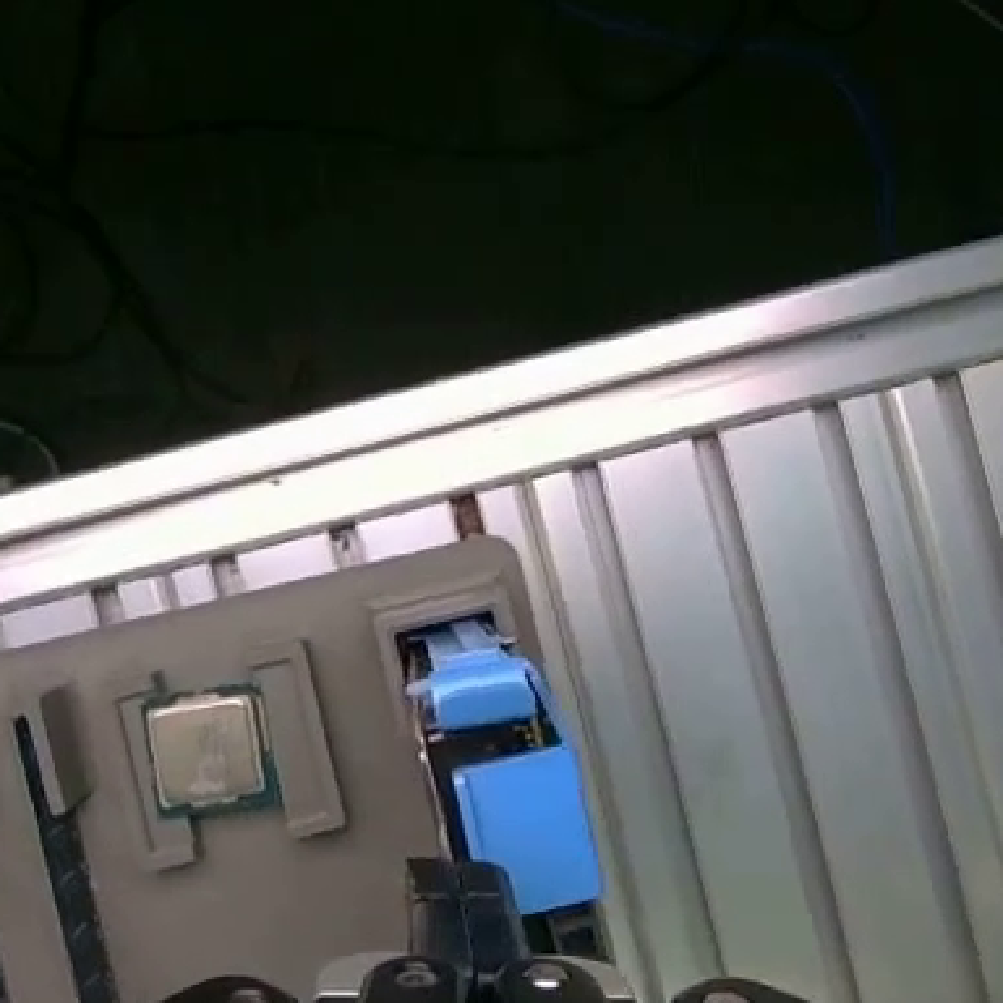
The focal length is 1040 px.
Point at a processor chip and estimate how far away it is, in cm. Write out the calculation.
Position in the image: (212, 764)
Opposite edges: (200, 693), (218, 809)
Size in the image = sqrt((218 - 200)**2 + (809 - 693)**2) = 117 px
Physical size ~ 3.6 cm
Distance = focal length * physical size / size in the image = 1040 * 3.6 / 117 = 32.0 cm
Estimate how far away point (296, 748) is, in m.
0.314
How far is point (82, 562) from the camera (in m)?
0.332
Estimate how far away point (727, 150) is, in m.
1.156
